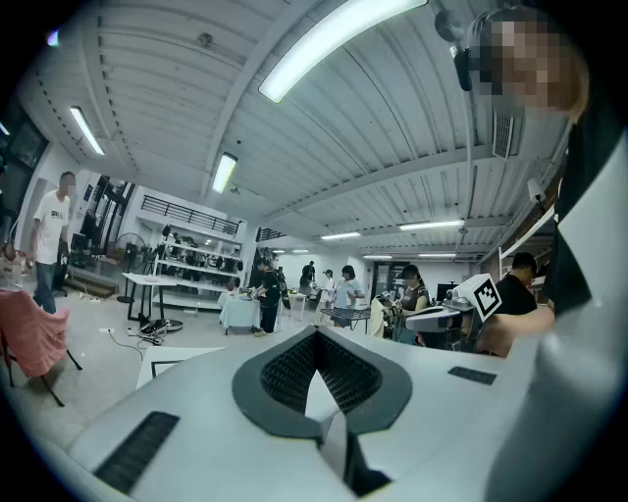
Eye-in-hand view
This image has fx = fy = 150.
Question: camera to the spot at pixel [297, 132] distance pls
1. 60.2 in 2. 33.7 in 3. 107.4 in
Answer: 1. 60.2 in

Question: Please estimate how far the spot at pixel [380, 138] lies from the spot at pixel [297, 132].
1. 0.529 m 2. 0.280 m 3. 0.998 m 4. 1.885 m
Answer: 3. 0.998 m

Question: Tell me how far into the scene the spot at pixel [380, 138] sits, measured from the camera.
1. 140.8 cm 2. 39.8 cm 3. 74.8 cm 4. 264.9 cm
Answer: 1. 140.8 cm

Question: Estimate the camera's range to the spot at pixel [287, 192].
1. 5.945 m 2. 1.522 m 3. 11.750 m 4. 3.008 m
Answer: 4. 3.008 m

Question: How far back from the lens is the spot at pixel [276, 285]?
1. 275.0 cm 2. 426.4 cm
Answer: 1. 275.0 cm

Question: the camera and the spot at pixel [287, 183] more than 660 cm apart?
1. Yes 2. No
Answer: 2. No

